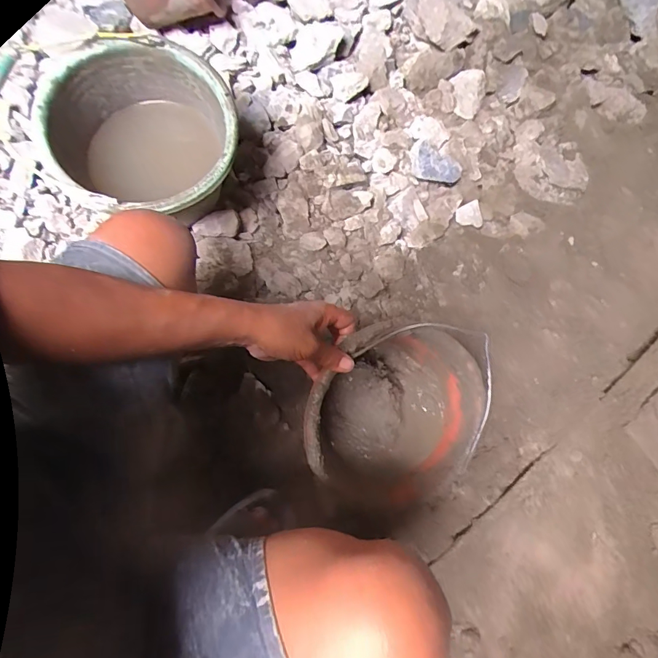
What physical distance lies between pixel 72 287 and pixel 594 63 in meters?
1.249

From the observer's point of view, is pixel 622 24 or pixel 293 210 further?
pixel 622 24

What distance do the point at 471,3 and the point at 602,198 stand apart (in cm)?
60.4

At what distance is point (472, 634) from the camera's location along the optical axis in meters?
0.610

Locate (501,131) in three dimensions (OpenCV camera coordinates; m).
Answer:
(0.376, -0.430, 0.942)

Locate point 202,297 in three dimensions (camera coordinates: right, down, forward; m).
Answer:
(-0.131, -0.032, 0.447)

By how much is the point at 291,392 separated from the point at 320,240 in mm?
297

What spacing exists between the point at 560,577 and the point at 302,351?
0.517 meters

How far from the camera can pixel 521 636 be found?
61.4 cm

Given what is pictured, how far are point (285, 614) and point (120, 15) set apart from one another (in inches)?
47.90

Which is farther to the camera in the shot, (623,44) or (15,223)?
(623,44)

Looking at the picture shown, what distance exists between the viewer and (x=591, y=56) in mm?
1043

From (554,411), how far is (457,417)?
0.684 ft

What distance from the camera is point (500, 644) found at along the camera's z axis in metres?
0.611

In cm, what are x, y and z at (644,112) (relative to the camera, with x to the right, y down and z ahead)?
(75.3, -51.8, 103.1)

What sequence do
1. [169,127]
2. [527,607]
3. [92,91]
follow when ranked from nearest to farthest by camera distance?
[527,607] → [92,91] → [169,127]

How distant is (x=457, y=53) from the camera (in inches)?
38.54

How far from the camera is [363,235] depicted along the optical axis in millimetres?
854

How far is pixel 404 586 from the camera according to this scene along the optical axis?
303 mm

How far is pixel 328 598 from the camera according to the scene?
0.302 meters

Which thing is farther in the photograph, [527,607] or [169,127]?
[169,127]

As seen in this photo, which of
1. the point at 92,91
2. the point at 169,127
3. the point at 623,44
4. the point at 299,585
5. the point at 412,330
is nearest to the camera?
the point at 299,585

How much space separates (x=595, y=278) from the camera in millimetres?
813
